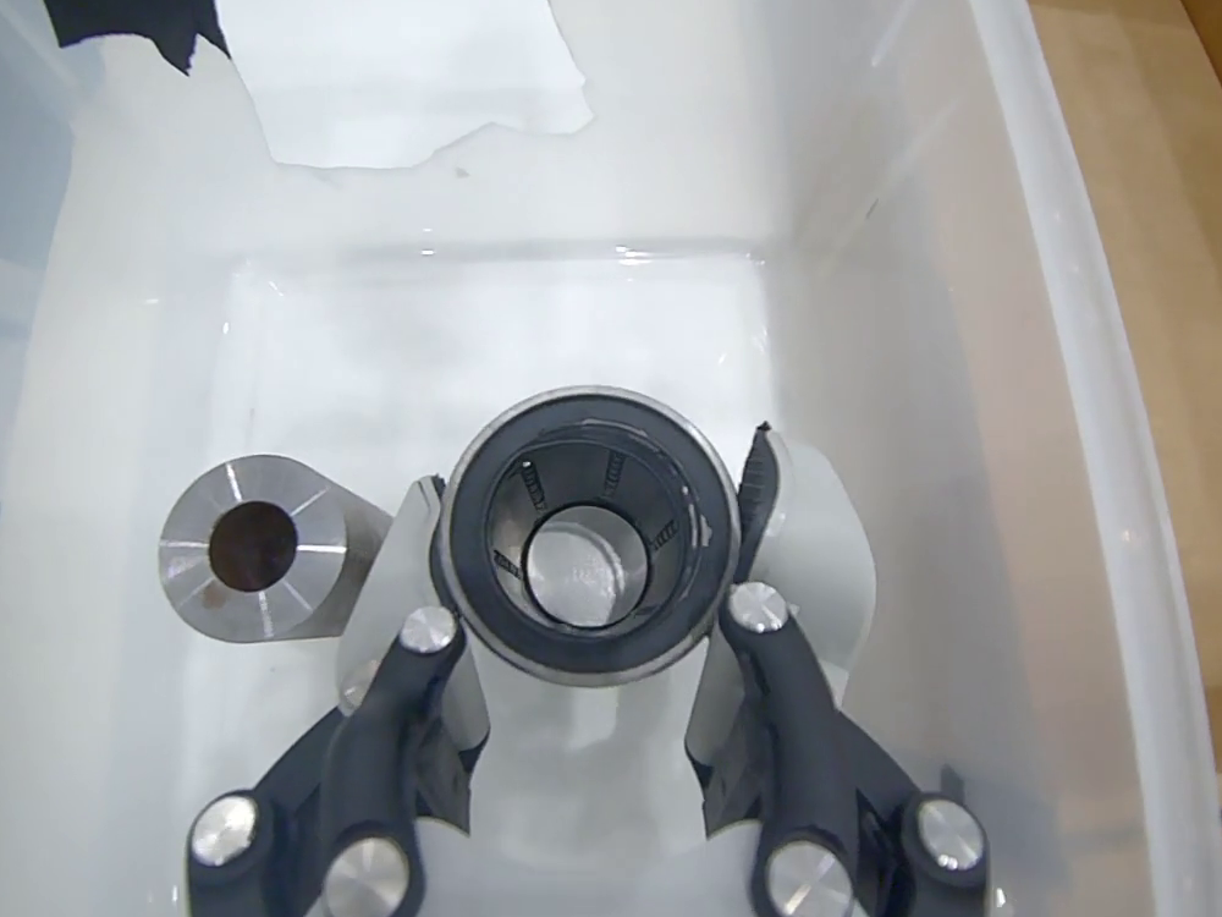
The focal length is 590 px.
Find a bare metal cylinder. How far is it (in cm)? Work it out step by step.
Position in the image: (248, 565)
Edge pixels: (225, 641), (304, 464)
Size in pixels = sqrt((304 - 225)^2 + (641 - 464)^2) = 194 px
Physical size ≈ 3.7 cm
Distance from the camera = focal length * physical size / size in pixels = 590 * 3.7 / 194 = 11.3 cm
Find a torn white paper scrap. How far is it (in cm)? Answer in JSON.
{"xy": [405, 54], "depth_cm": 12.2}
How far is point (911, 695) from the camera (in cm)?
12.0
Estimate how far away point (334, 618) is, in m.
0.125
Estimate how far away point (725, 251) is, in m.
0.188
